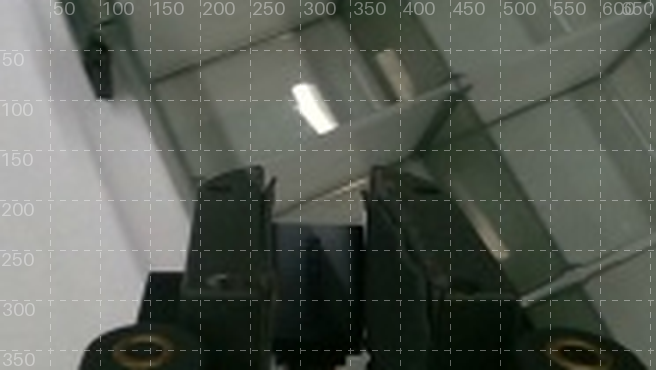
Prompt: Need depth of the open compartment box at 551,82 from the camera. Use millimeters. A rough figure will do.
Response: The depth is 210 millimeters.

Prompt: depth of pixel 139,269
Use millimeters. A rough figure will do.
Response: Depth: 191 millimeters.

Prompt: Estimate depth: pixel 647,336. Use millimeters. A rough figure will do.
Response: 205 millimeters, roughly.

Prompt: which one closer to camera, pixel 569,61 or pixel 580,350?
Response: Pixel 580,350 is the nearer one.

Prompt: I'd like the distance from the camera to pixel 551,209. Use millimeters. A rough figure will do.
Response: 213 millimeters.

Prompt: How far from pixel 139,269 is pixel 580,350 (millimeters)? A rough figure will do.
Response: Best guess: 139 millimeters.

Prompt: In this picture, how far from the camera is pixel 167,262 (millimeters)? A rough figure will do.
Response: 193 millimeters.

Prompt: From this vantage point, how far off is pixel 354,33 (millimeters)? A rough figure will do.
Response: Roughly 216 millimeters from the viewpoint.

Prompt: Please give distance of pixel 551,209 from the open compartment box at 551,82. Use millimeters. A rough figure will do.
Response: About 34 millimeters, straight-line.

